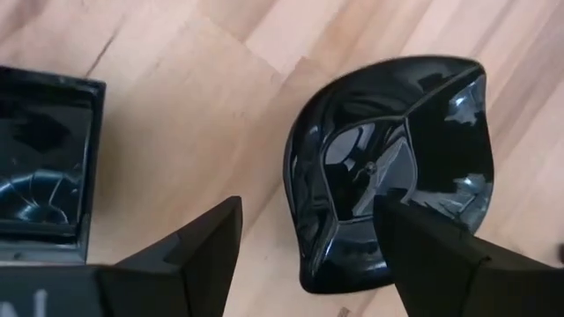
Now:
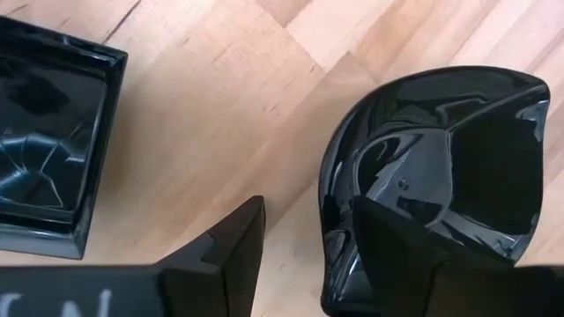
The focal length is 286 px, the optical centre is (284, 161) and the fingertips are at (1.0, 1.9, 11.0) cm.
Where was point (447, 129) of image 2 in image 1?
[403, 115]
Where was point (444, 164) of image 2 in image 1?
[405, 146]
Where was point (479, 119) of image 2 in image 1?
[429, 103]
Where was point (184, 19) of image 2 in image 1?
[154, 48]
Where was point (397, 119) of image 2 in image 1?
[353, 111]
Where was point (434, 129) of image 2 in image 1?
[391, 116]
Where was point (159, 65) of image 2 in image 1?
[137, 90]
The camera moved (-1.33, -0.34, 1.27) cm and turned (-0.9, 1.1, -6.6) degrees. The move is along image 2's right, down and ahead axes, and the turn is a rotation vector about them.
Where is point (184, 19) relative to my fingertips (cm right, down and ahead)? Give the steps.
Same point in image 1: (154, 48)
Lens distortion: small
Corrected for the turn = (154, 48) rotated by (0.9, -1.1, 6.6) degrees = (161, 27)
Shift in x = 161 - 184 = -23 px
Pixels from centre = 161 - 284 = -123 px
Depth = (focal length * move right - pixels from centre * move ahead) / shift = (286 * (-1.33) - (-123) * 1.27) / (-23) = (-380.38 - (-156.21)) / (-23) = -224.17 / (-23) = 9.7 cm
Right of the camera = (x - centre x) * depth / focal length = (184 - 284) * 9.7 / 286 = -3.4 cm
Down from the camera = (y - centre y) * depth / focal length = (19 - 161) * 9.7 / 286 = -4.8 cm
Offset = (right, down, depth) - fingertips = (-3.4, -4.8, 9.7) - (1.0, 1.9, 11.0) = (-4.4, -6.7, -1.3) cm
Between the fingers? no
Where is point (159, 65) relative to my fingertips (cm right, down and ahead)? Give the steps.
Same point in image 1: (137, 90)
Lens distortion: small
Corrected for the turn = (137, 90) rotated by (0.9, -1.1, 6.6) degrees = (139, 67)
Shift in x = 139 - 159 = -20 px
Pixels from centre = 139 - 284 = -145 px
Depth = (focal length * move right - pixels from centre * move ahead) / shift = (286 * (-1.33) - (-145) * 1.27) / (-20) = (-380.38 - (-184.15)) / (-20) = -196.23 / (-20) = 9.8 cm
Right of the camera = (x - centre x) * depth / focal length = (159 - 284) * 9.8 / 286 = -4.3 cm
Down from the camera = (y - centre y) * depth / focal length = (65 - 161) * 9.8 / 286 = -3.3 cm
Offset = (right, down, depth) - fingertips = (-4.3, -3.3, 9.8) - (1.0, 1.9, 11.0) = (-5.3, -5.2, -1.2) cm
Between the fingers? no
